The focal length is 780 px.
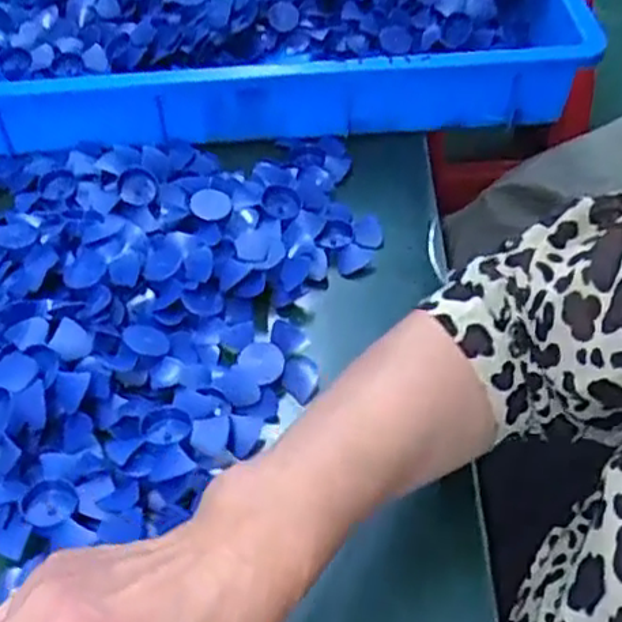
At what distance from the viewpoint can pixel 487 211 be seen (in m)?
1.039

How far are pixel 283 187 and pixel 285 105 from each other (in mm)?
87

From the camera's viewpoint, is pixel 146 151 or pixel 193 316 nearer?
pixel 193 316

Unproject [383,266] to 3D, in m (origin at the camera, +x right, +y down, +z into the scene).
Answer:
(0.053, -0.034, 0.589)

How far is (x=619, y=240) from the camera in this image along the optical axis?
0.348 m

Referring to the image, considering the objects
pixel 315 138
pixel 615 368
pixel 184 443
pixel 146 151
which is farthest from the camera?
pixel 315 138

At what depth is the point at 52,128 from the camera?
661 millimetres

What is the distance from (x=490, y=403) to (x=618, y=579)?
0.333 ft

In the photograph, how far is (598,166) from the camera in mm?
1127

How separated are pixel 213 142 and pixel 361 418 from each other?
406 millimetres

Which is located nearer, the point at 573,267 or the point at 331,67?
the point at 573,267

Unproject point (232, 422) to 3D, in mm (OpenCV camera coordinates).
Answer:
(-49, 69, 485)

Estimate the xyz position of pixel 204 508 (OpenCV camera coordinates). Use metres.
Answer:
(-0.041, 0.076, 0.300)

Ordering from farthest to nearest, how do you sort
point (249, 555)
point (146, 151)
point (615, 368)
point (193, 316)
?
1. point (146, 151)
2. point (193, 316)
3. point (615, 368)
4. point (249, 555)

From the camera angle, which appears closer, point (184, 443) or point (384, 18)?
point (184, 443)

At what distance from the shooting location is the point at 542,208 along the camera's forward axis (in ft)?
3.500

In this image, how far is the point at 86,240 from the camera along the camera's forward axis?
0.549 metres

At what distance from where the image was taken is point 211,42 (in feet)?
2.317

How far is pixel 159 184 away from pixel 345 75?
172mm

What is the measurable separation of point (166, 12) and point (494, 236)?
507 mm

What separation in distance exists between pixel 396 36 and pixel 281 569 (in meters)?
0.594

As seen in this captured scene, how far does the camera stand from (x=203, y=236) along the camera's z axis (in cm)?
56.8

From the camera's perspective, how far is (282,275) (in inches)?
22.29
